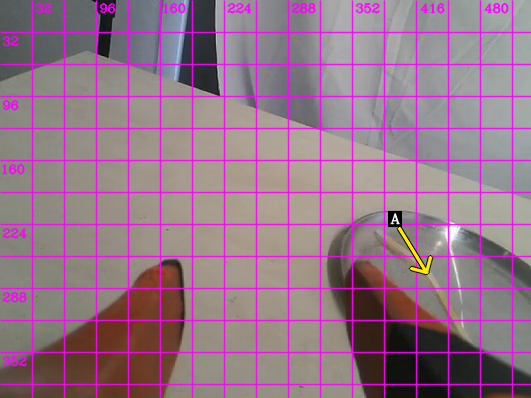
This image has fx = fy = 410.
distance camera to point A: 43.1 cm.
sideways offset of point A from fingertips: Right 16.7 cm.
